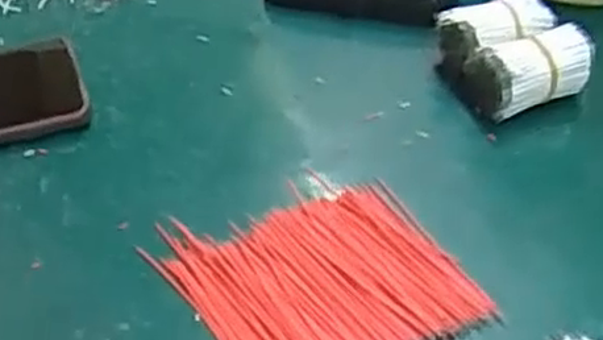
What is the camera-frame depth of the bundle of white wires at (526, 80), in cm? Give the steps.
Edges: (460, 96), (594, 47)
Actual size parallel to the image plane ≈ 6.9 cm
Size in the image = √((594 - 460)² + (96 - 47)²) = 143 px
Focal length ≈ 880 px
Depth = focal length · actual size / size in the image = 880 · 6.9 / 143 = 42.5 cm
